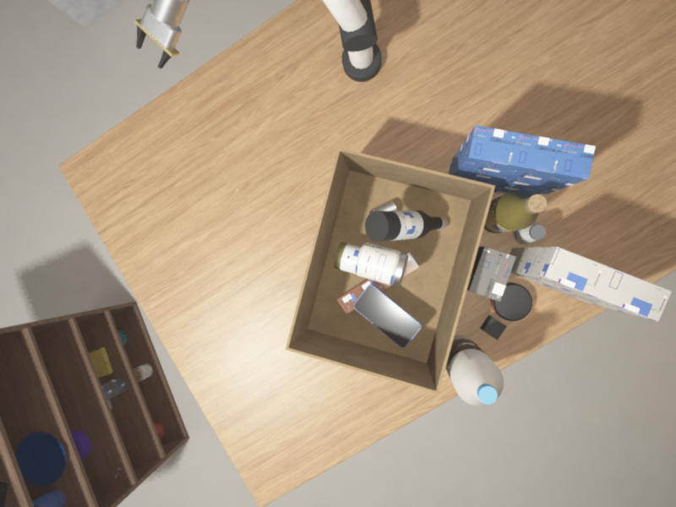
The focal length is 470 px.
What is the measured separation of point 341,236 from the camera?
1105 millimetres

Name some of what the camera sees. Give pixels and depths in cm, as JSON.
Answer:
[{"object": "bottle", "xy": [401, 225], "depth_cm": 91.5}, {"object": "box", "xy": [521, 161], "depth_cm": 77.0}, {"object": "jar", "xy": [381, 264], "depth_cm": 92.5}]

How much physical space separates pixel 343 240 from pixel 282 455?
538 millimetres

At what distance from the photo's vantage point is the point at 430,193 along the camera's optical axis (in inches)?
42.58

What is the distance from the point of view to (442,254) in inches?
42.50

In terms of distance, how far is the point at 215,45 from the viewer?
2.112m

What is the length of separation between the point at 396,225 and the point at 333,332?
34.1 cm

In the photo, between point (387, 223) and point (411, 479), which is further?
point (411, 479)

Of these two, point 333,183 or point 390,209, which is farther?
point 390,209

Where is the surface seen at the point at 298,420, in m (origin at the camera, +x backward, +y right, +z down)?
(-1.121, -0.094, 0.401)

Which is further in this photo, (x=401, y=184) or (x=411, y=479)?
(x=411, y=479)

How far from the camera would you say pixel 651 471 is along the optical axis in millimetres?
1921

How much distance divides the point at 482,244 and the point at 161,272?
777 mm

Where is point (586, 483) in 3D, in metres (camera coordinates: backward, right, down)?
(-1.949, 1.039, 0.962)

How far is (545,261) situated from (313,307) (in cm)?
52.5

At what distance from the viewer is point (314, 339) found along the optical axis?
102.8 centimetres

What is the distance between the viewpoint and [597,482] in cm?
194.4

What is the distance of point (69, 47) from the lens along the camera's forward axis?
2189 mm
